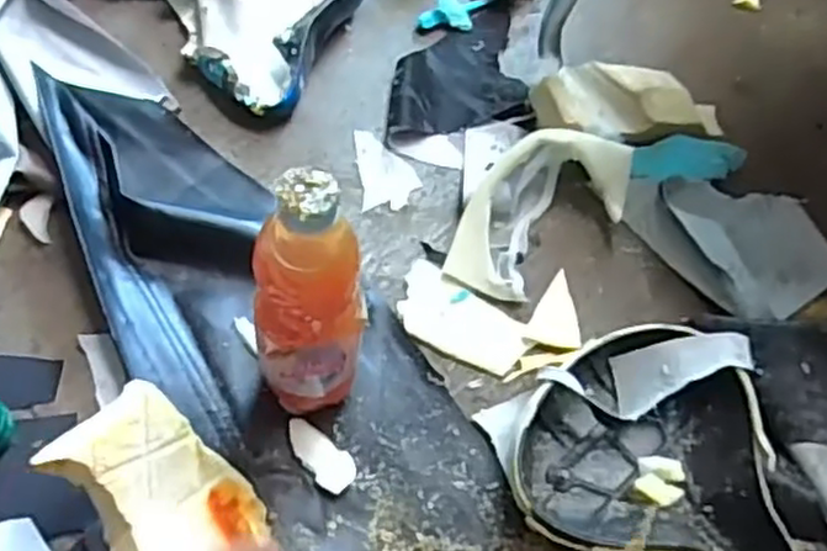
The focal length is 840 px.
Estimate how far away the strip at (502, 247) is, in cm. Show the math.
Opposite edges: (453, 279), (616, 142)
Actual size ≈ 17.5 cm
Apparent size = sqrt((616 - 453)^2 + (279 - 142)^2) = 213 px
Distance = focal length * actual size / apparent size = 840 * 17.5 / 213 = 69.0 cm
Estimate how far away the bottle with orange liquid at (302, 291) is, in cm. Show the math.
Opposite edges: (295, 168), (319, 410)
Actual size ≈ 15.4 cm
Apparent size = sqrt((319 - 295)^2 + (410 - 168)^2) = 243 px
Distance = focal length * actual size / apparent size = 840 * 15.4 / 243 = 53.2 cm
